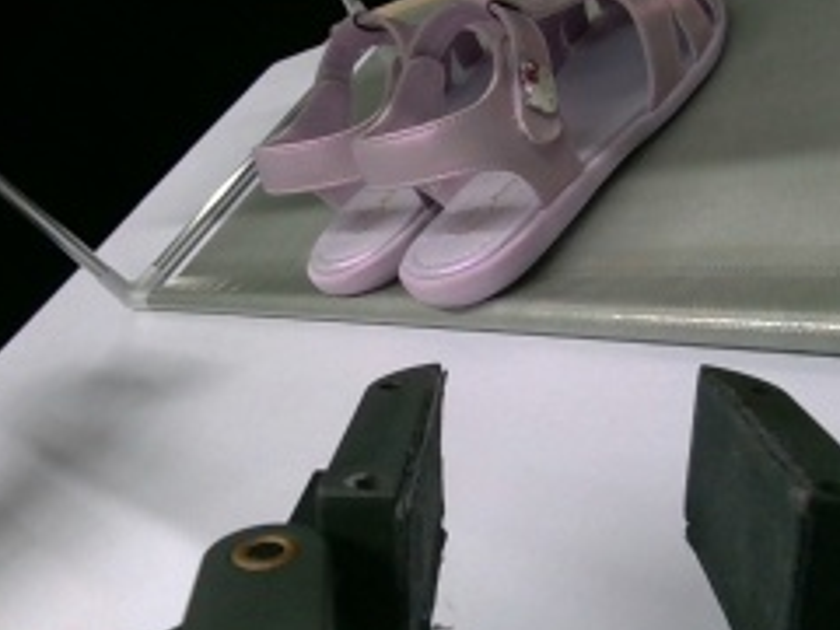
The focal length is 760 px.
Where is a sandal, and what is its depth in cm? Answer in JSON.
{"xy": [603, 47], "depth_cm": 30.6}
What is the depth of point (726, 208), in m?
0.22
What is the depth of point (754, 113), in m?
0.24
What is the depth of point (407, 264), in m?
0.26
